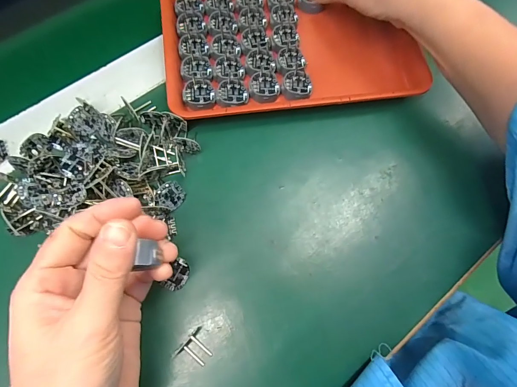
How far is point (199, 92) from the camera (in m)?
0.281
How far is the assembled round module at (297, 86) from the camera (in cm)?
29.4
